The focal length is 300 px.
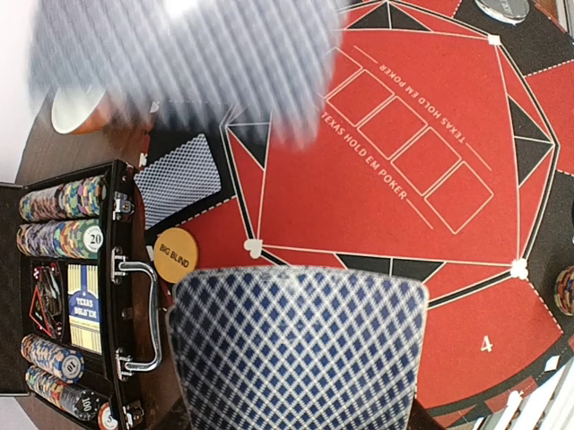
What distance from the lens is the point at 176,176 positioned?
261 millimetres

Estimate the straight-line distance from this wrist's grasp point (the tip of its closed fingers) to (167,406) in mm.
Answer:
234

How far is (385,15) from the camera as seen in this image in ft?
0.753

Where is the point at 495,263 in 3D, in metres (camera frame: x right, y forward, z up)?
(0.147, 0.187, -0.029)

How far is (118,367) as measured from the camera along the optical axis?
0.739ft

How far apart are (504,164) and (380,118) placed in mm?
106

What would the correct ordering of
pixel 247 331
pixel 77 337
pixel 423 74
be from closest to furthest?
1. pixel 247 331
2. pixel 423 74
3. pixel 77 337

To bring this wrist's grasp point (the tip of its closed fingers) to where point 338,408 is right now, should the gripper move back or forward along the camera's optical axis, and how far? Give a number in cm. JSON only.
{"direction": "back", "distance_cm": 3.4}

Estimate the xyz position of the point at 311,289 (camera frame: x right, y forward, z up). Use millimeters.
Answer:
(3, 62, -14)

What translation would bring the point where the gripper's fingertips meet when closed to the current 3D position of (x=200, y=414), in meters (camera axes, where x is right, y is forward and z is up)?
(-0.024, -0.031, 0.005)

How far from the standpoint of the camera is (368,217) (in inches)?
8.48

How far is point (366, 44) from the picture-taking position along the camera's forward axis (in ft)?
0.758

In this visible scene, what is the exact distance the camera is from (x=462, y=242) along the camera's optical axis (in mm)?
196

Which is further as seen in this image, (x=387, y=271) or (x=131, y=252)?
(x=131, y=252)

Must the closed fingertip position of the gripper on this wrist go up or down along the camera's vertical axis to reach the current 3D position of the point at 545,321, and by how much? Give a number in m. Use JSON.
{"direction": "down", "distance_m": 0.023}

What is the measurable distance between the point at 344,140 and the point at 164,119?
0.597ft

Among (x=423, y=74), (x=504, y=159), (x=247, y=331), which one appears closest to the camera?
(x=247, y=331)

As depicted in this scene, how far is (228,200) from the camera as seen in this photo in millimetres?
244

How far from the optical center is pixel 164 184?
0.862 ft

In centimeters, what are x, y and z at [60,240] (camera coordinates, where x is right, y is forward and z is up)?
(-24.2, 24.5, -1.7)

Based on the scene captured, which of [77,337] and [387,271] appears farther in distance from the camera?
[77,337]

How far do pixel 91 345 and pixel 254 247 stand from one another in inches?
8.07

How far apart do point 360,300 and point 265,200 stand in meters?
0.183

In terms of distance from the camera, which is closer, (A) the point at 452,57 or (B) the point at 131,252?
(A) the point at 452,57

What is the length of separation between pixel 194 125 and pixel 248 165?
7.4 centimetres

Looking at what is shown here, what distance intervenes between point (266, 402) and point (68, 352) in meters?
0.327

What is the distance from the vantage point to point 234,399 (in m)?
0.062
